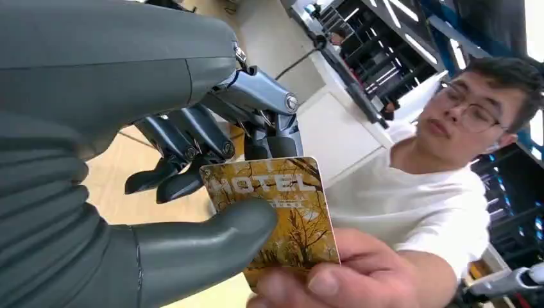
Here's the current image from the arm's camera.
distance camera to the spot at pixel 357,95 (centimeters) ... 65
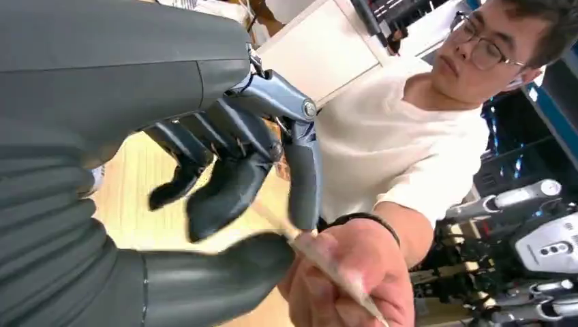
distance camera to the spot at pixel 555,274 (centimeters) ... 124
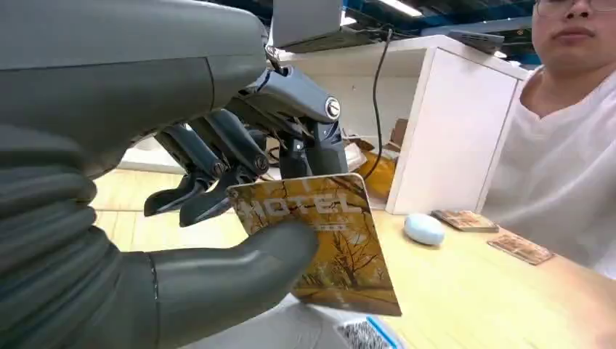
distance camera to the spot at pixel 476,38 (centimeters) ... 60
